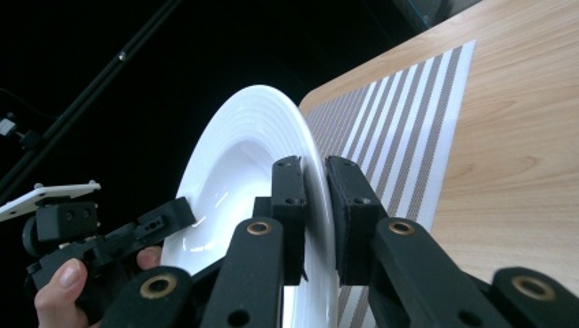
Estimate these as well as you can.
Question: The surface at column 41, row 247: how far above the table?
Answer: 217 mm.

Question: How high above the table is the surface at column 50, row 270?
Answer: 203 mm.

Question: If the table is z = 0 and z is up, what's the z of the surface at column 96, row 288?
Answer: 171 mm.

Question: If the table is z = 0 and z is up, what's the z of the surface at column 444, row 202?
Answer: 0 mm.

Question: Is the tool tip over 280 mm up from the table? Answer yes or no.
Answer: No.

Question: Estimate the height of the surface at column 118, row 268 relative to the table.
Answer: 166 mm.

